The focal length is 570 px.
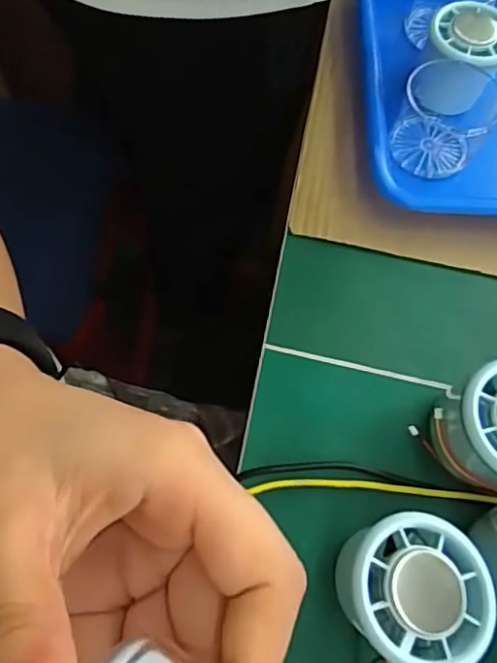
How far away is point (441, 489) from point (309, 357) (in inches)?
3.76

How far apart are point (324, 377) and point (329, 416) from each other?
2.2 centimetres

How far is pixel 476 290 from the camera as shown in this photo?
364 mm

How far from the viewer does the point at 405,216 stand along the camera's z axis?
374 mm

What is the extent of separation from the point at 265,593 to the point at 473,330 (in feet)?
0.827

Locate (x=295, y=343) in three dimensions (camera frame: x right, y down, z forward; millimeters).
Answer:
(27, 4, 344)

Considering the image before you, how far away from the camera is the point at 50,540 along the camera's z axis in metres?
0.144

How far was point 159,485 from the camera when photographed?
15.3 centimetres

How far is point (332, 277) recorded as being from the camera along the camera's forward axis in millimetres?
359

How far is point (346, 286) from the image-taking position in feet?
1.174

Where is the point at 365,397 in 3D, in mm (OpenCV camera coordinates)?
(66, 35, 338)

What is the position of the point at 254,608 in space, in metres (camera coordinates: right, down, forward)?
(0.001, 0.065, 0.150)

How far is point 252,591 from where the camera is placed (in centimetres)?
15.0

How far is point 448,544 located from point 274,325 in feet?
0.464

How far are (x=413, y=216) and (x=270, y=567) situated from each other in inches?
11.00

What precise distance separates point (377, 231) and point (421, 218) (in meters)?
0.032

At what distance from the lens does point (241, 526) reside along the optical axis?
0.154 metres

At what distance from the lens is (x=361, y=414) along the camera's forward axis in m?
0.336
